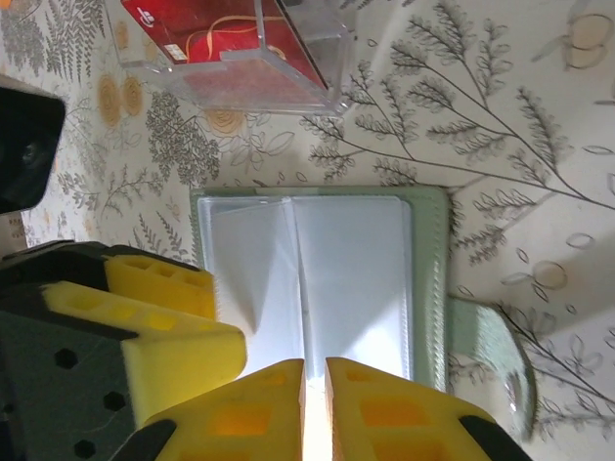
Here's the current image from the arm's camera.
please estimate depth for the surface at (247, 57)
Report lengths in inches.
From where the picture was taken, the surface at (247, 57) is about 5 in away.

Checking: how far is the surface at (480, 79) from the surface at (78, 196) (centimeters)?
The straight-line distance between the surface at (480, 79) and the surface at (78, 196) is 39 cm.

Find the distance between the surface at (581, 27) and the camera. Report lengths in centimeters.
The estimated depth of the surface at (581, 27) from the camera is 10 cm.

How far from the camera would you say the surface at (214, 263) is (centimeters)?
The camera is separated from the surface at (214, 263) by 23 cm.

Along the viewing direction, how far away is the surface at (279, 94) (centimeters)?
The z-distance from the camera to the surface at (279, 94) is 16 cm.

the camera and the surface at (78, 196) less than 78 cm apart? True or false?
true

